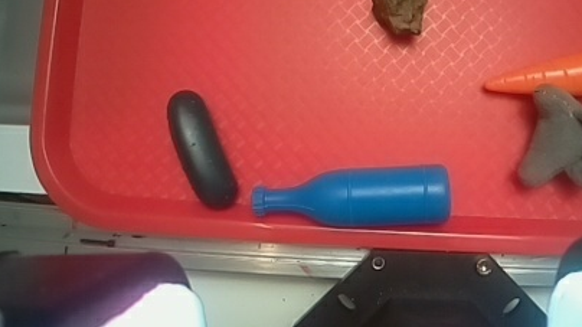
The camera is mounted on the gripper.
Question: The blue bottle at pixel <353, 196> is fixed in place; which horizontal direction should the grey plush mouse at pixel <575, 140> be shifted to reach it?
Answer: left

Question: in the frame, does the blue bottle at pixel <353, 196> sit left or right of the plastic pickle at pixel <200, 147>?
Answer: right

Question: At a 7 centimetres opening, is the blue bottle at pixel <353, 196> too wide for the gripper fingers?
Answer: No

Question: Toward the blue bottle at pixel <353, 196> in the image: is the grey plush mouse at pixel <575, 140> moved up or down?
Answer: down

